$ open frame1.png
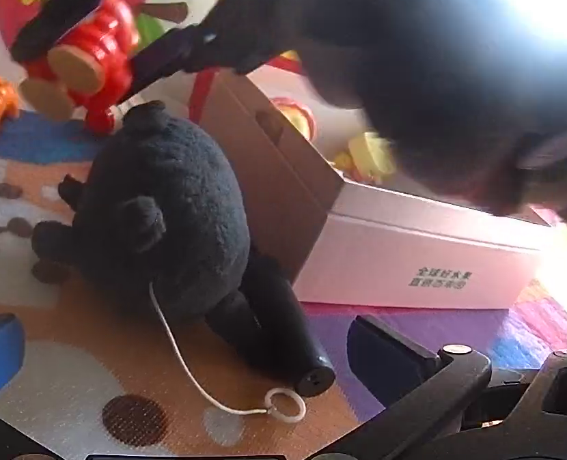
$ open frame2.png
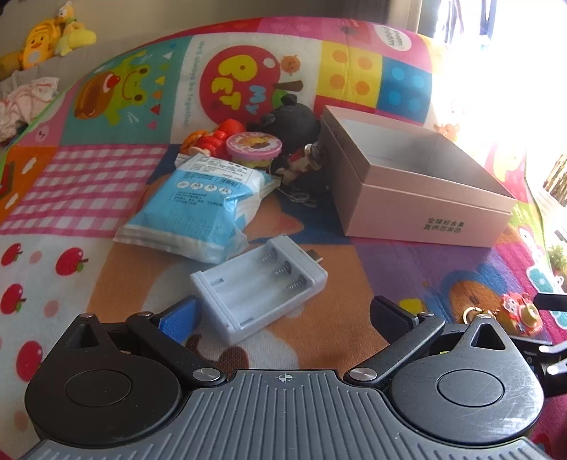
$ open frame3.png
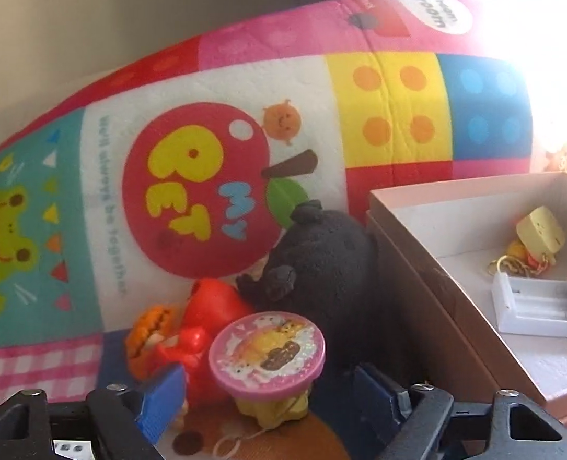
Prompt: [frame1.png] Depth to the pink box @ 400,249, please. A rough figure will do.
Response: 26 centimetres

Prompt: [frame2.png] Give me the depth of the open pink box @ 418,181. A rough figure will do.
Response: 19 centimetres

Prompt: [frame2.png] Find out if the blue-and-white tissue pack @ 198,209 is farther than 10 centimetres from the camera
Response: yes

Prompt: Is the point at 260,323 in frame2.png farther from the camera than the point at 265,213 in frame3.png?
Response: no

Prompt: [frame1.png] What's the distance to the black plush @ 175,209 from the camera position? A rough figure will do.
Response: 17 centimetres

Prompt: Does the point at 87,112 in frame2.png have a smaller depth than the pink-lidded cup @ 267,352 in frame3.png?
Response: no

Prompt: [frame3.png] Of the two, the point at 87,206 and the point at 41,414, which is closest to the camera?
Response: the point at 41,414

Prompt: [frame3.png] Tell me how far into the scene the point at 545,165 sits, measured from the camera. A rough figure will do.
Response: 33 centimetres

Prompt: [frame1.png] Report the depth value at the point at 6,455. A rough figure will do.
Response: 6 centimetres

